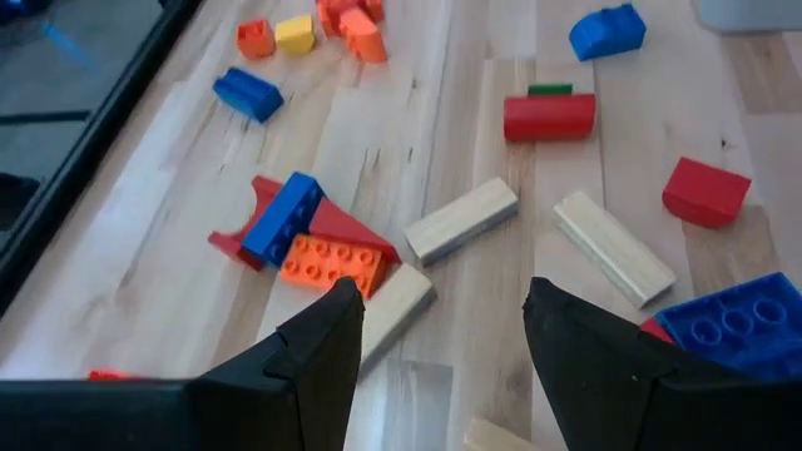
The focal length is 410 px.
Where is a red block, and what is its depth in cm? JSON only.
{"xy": [706, 189], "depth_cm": 23.5}
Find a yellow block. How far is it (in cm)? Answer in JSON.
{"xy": [293, 30], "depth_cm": 40.3}
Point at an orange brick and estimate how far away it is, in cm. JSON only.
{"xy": [255, 33], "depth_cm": 41.4}
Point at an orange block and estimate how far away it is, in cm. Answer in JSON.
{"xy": [321, 261], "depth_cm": 26.5}
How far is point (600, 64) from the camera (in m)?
0.33
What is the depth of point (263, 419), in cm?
4.9
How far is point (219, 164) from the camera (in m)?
0.36
